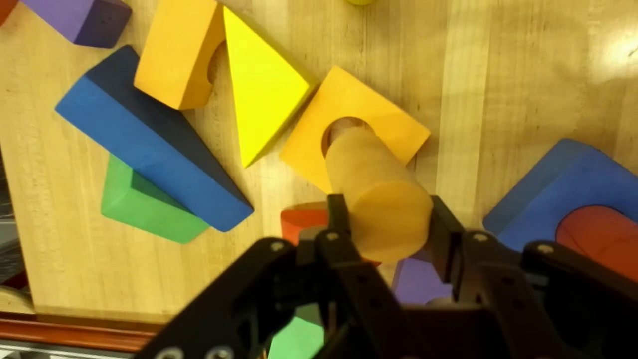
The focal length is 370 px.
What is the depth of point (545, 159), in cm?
23.3
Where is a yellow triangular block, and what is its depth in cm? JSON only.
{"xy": [273, 86], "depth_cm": 23.0}
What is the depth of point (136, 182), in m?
0.262
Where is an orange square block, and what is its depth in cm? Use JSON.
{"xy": [344, 98], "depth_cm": 23.7}
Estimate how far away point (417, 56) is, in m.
0.243
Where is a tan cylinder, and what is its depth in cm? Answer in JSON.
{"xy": [389, 202], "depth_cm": 14.8}
